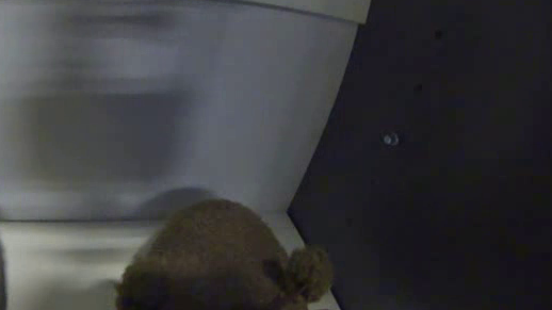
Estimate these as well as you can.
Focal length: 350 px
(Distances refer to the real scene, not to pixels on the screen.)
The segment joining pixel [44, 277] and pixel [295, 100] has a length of 18.6 cm.
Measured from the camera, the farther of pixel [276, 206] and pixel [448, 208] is pixel [276, 206].
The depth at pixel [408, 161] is 15.7 cm.
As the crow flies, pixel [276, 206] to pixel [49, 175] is 15.6 cm.
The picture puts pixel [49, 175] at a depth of 16.6 cm.
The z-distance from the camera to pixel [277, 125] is 20.6 cm.
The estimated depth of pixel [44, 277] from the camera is 15.3 cm.
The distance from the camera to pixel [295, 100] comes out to 20.0 cm.
